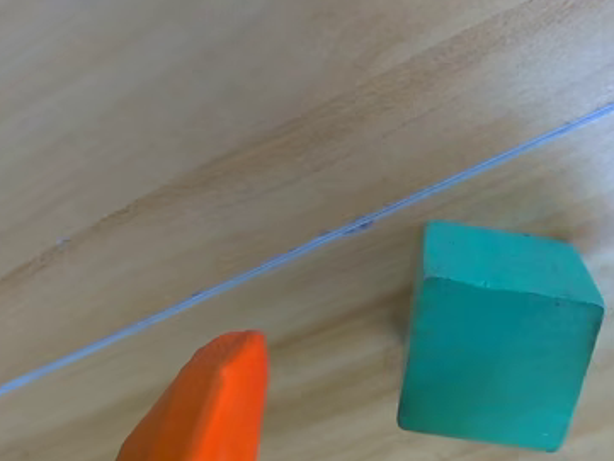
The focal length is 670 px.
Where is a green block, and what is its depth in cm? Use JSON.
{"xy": [509, 307], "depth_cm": 14.5}
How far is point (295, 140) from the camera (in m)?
0.17
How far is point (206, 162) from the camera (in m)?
0.17
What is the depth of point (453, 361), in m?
0.15
